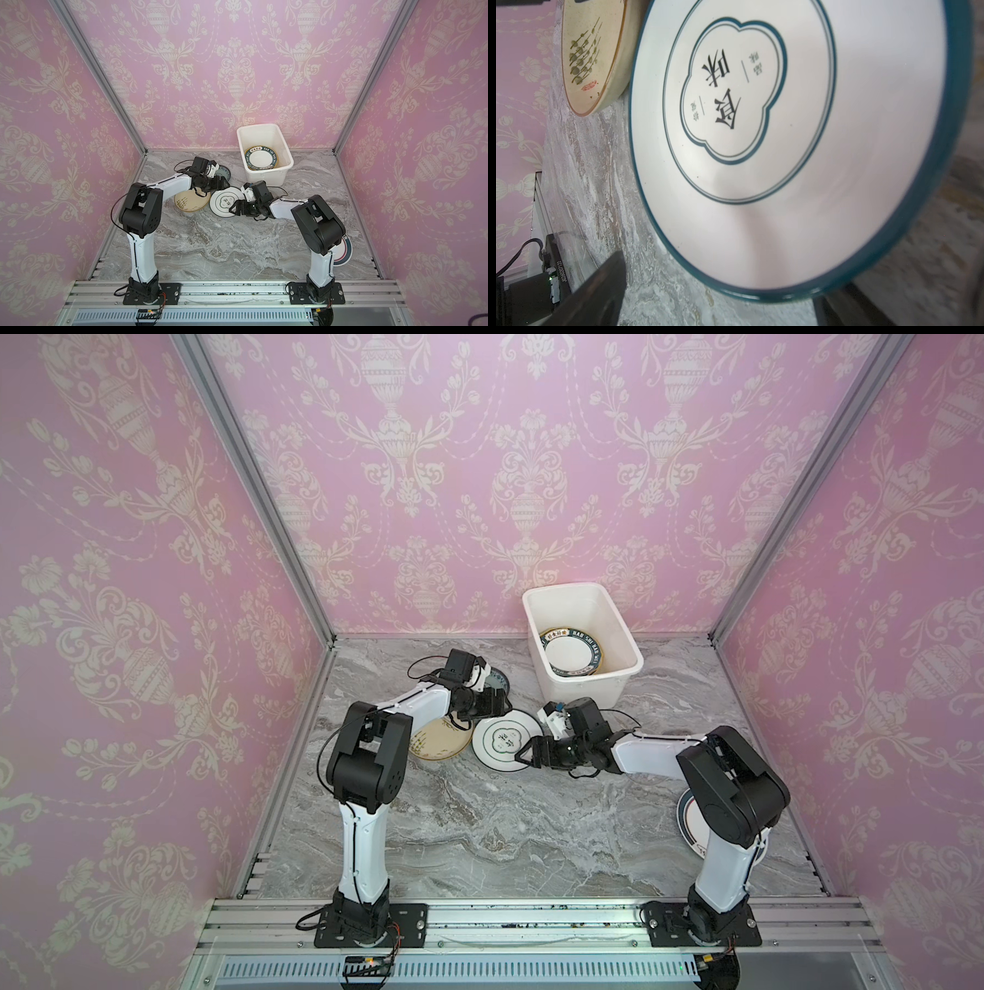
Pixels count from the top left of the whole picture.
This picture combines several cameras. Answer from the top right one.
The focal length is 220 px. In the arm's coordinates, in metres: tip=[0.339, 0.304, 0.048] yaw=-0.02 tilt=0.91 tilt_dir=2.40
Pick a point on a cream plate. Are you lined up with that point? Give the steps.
Cream plate: pixel (594, 44)
Going straight down, the gripper lands at: (744, 247)
Offset right in the picture ≈ -0.204 m
Offset up in the picture ≈ 0.161 m
Picture right, in the arm's axes = (cos(yaw), sin(yaw)) = (cos(-0.02), sin(-0.02)) = (1.000, -0.020)
Picture up, in the arm's axes = (-sin(yaw), cos(yaw)) = (0.020, 1.000)
Move = offset right × picture right + offset up × picture up = -0.204 × (1.000, -0.020) + 0.161 × (0.020, 1.000) = (-0.201, 0.165) m
Target = tip + move = (0.339, 0.304) + (-0.201, 0.165) = (0.138, 0.469) m
Length of the move = √((-0.201)² + 0.165²) = 0.260 m
Lined up (within 0.02 m)? 0.260 ≥ 0.02, so no
